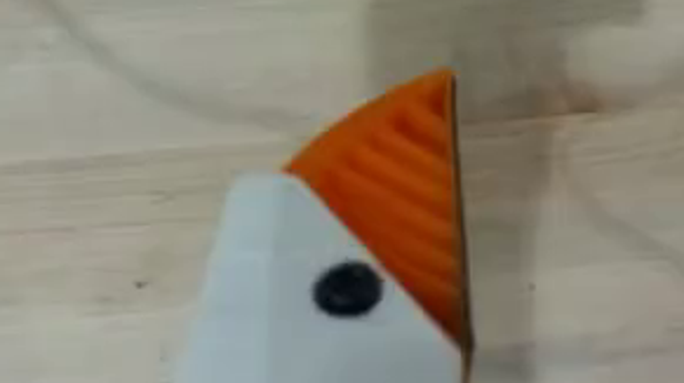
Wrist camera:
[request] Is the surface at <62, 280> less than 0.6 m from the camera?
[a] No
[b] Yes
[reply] [b] Yes
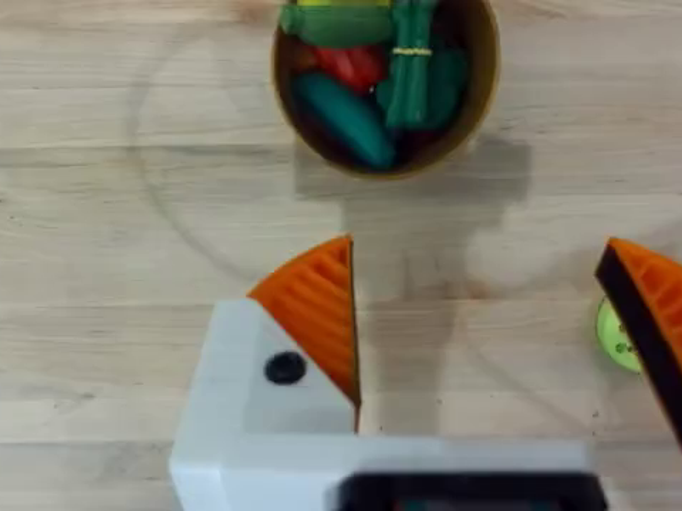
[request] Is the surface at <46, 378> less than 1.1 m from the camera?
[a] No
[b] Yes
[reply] [b] Yes
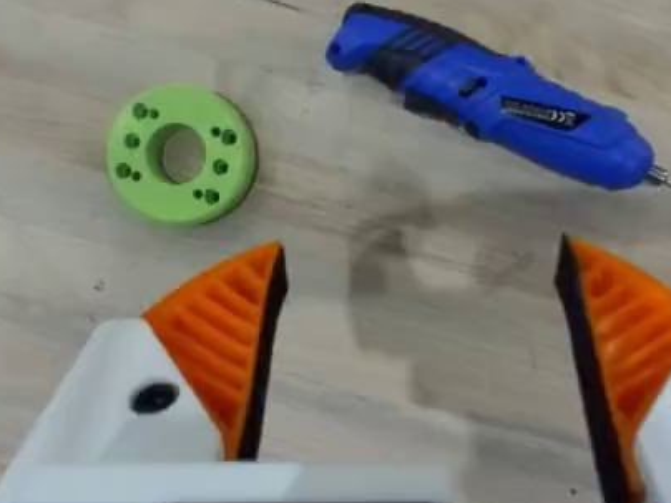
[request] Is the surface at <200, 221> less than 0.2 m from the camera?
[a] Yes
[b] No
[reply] [b] No
